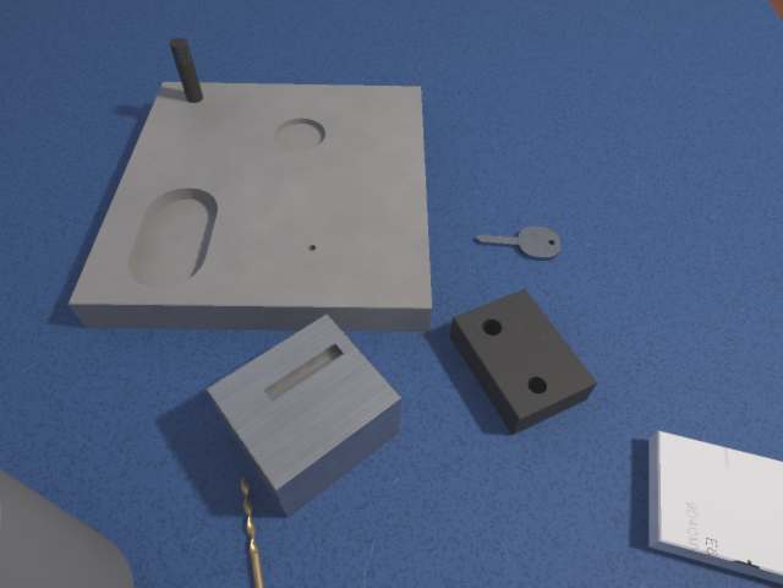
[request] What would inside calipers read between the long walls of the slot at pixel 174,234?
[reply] 0.042 metres
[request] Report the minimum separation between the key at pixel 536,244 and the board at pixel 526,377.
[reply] 0.038 metres
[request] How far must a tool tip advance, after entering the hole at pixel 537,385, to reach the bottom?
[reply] 0.010 metres
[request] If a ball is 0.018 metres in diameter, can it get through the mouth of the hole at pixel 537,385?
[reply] no
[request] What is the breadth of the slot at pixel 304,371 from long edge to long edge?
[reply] 0.007 metres
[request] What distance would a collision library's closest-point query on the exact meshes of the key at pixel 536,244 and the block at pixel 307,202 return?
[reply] 0.032 metres
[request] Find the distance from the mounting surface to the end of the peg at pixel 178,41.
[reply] 0.041 metres
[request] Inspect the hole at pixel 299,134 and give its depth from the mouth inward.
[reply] 0.004 metres
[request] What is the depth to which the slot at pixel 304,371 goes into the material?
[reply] 0.007 metres
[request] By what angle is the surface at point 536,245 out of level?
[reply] 0 deg
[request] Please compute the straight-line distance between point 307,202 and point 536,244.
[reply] 0.141 metres
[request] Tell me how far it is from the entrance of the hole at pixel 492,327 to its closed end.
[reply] 0.014 metres
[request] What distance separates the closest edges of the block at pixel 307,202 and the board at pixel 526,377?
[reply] 0.011 metres
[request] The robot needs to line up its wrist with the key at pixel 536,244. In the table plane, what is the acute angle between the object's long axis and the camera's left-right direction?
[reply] 5 deg
